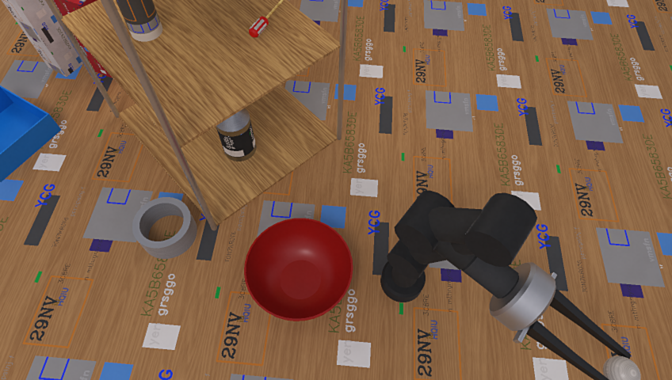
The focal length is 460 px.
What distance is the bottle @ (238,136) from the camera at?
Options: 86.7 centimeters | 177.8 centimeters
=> 86.7 centimeters
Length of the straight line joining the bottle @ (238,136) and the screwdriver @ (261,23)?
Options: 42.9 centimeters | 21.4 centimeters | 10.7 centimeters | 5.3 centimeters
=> 21.4 centimeters
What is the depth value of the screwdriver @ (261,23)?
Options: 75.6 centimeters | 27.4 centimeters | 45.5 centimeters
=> 75.6 centimeters
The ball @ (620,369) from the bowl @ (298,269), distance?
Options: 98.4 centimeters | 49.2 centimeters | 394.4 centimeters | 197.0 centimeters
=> 49.2 centimeters
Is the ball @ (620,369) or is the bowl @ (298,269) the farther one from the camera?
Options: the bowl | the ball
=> the bowl
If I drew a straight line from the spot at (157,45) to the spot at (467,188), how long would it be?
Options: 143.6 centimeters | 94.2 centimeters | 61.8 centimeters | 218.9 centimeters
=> 61.8 centimeters
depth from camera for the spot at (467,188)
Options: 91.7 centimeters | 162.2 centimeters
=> 91.7 centimeters
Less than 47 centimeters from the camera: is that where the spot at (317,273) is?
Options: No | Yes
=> No
